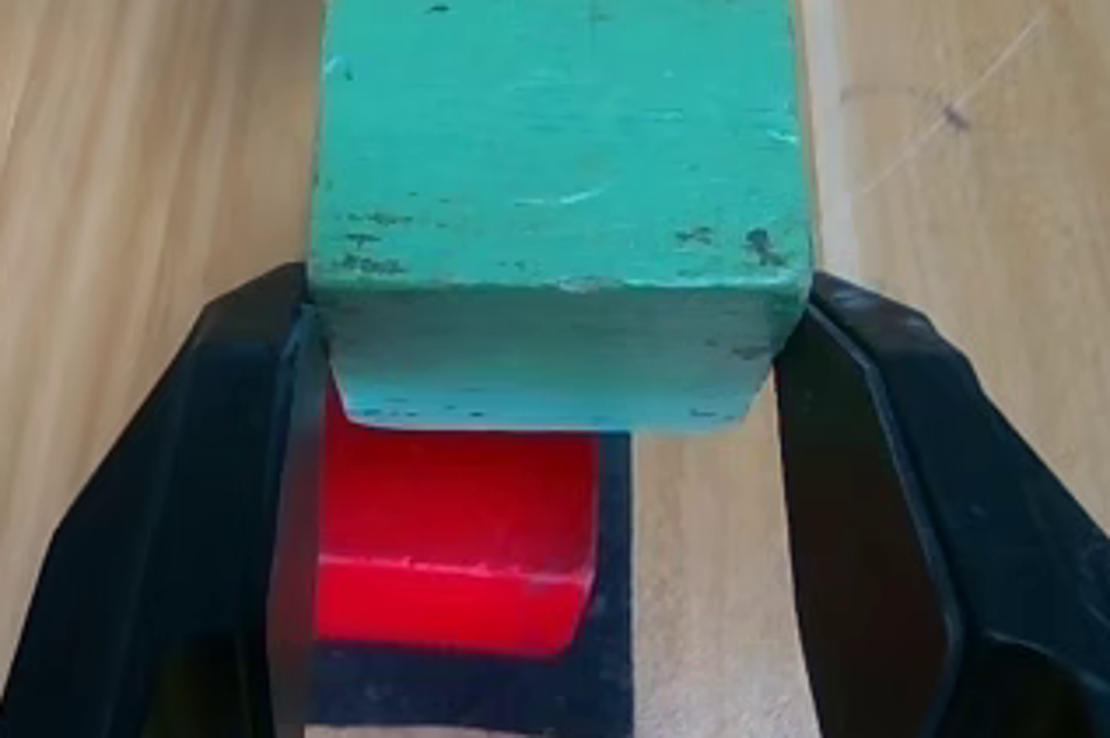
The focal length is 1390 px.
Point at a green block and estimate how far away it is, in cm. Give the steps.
Pixel: (565, 215)
Edge pixels: (320, 153), (803, 153)
Span in the image = 803 − 320 = 483 px
Real span ≈ 3.7 cm
Distance from the camera = focal length × real span ÷ span in the image = 1390 × 3.7 ÷ 483 = 10.6 cm
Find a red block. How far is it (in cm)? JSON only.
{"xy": [453, 536], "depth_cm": 16.2}
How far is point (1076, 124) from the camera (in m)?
0.240
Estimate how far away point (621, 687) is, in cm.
19.1
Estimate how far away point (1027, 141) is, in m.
0.238
